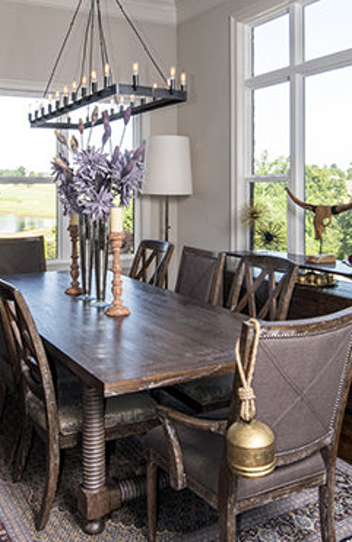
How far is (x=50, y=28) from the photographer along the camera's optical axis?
5.30 metres

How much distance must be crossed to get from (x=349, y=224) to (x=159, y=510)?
2431mm

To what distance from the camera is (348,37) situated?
3973 mm

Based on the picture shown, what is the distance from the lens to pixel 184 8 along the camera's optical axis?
5.72 m

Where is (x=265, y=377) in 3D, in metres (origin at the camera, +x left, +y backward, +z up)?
(-0.24, -1.61, -0.29)

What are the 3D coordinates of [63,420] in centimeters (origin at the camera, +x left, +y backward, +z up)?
(45, -234, -59)

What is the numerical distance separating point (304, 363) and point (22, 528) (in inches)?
55.2

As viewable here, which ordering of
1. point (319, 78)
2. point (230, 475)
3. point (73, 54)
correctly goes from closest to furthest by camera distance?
point (230, 475), point (319, 78), point (73, 54)

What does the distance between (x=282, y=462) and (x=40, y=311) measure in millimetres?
1593

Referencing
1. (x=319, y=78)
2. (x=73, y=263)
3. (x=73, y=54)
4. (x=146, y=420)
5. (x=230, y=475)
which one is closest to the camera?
(x=230, y=475)

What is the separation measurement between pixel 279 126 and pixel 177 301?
7.30 feet

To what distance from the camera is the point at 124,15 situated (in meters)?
5.63

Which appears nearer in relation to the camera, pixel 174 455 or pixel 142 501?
pixel 174 455

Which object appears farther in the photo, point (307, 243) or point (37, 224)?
point (37, 224)

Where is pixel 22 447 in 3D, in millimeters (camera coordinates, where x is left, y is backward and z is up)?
(704, -2692, -804)

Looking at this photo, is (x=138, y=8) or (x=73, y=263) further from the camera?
(x=138, y=8)

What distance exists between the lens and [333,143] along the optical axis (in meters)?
4.17

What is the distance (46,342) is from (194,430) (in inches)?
29.5

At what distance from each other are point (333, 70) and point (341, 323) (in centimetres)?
298

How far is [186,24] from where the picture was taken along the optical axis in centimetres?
577

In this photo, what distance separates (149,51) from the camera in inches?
228

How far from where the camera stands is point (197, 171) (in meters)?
5.74

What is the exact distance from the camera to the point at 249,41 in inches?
198
